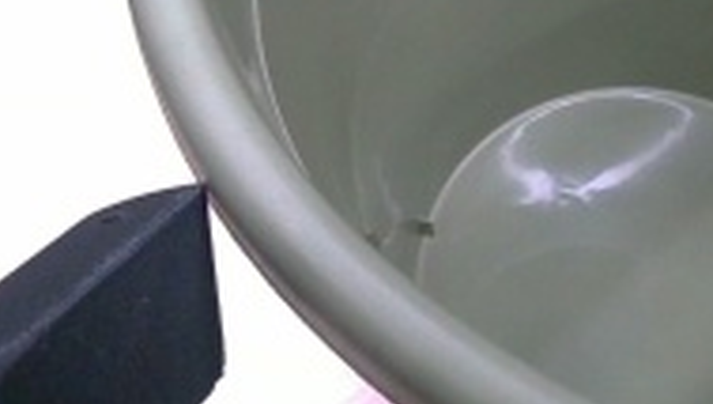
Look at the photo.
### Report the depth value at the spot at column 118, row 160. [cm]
33.9 cm

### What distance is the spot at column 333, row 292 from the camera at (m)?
0.086 m

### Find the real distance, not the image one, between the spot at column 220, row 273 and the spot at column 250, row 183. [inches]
8.7 in

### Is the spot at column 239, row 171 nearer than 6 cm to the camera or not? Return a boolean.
false

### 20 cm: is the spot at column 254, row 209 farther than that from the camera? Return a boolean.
false

